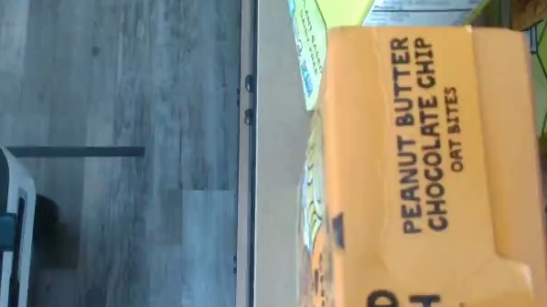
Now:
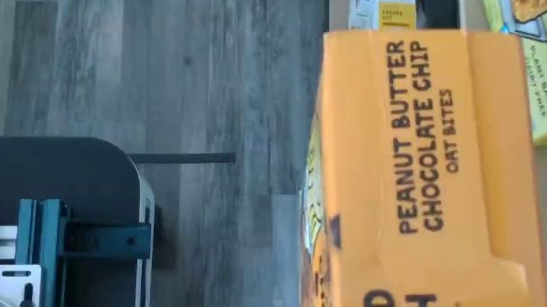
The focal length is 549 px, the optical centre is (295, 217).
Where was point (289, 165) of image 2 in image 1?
[201, 160]
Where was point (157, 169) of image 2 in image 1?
[60, 162]
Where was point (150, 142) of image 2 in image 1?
[53, 134]
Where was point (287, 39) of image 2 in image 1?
[202, 31]
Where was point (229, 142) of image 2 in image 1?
[137, 136]
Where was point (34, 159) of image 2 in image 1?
out of view
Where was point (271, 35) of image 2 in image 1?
[184, 26]
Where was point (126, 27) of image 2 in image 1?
[32, 16]
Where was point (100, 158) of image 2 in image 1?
out of view
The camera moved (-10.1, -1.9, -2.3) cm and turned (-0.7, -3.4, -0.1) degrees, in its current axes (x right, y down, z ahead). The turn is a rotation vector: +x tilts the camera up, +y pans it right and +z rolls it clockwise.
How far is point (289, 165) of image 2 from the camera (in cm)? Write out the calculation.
In image 1: (201, 160)
Lens distortion: small
With the camera's turn undone = (201, 160) rotated by (0.7, 3.4, 0.1) degrees = (234, 154)
Disparity in x = 234 - 289 = -55 px
Pixels from centre = 234 - 295 = -61 px
Depth = (focal length * move right - pixels from centre * move ahead) / disparity = (549 * (-10.1) - (-61) * (-2.3)) / (-55) = (-5544.9 - 140.3) / (-55) = -5685.2 / (-55) = 103.4 cm
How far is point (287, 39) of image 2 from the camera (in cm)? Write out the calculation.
In image 1: (202, 31)
Lens distortion: small
With the camera's turn undone = (202, 31) rotated by (0.7, 3.4, 0.1) degrees = (235, 25)
Disparity in x = 235 - 287 = -52 px
Pixels from centre = 235 - 295 = -60 px
Depth = (focal length * move right - pixels from centre * move ahead) / disparity = (549 * (-10.1) - (-60) * (-2.3)) / (-52) = (-5544.9 - 138) / (-52) = -5682.9 / (-52) = 109.3 cm
